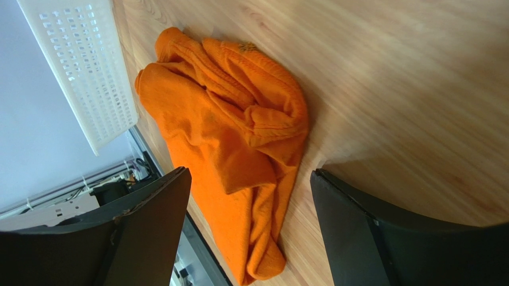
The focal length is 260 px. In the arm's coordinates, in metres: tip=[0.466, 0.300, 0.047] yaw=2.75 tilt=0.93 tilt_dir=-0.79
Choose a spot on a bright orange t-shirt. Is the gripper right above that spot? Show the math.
Bright orange t-shirt: at (233, 137)
Going straight down, the gripper lands at: (277, 158)
Error right in the picture ~ -0.028 m
Error up in the picture ~ 0.007 m
Picture right, in the arm's axes = (cos(yaw), sin(yaw)) = (cos(2.75), sin(2.75)) = (-0.924, 0.382)
Picture up, in the arm's axes = (-sin(yaw), cos(yaw)) = (-0.382, -0.924)
Move = error right * picture right + error up * picture up = -0.028 * (-0.924, 0.382) + 0.007 * (-0.382, -0.924) = (0.023, -0.017) m
New position = tip + move = (0.466, 0.300) + (0.023, -0.017) = (0.489, 0.283) m
Length of the move = sqrt(0.023**2 + (-0.017)**2) = 0.029 m
Lined up (within 0.02 m)? 0.029 >= 0.02, so no
